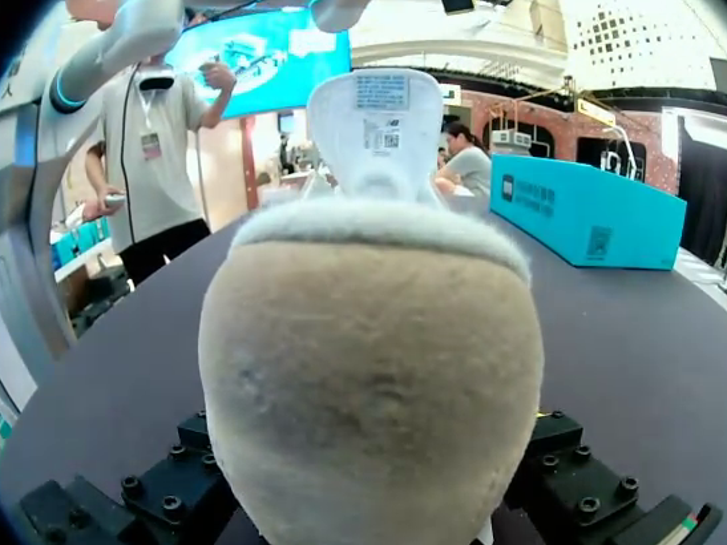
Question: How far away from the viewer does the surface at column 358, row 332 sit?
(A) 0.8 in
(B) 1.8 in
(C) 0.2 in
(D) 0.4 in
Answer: B

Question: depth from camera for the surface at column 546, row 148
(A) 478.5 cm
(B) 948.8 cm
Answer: A

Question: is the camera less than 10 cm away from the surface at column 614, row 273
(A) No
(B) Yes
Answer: A

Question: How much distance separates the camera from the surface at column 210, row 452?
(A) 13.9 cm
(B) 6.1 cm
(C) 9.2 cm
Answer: B

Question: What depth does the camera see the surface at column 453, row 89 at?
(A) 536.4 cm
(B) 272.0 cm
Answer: A

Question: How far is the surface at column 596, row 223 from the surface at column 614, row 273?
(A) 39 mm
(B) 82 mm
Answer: B

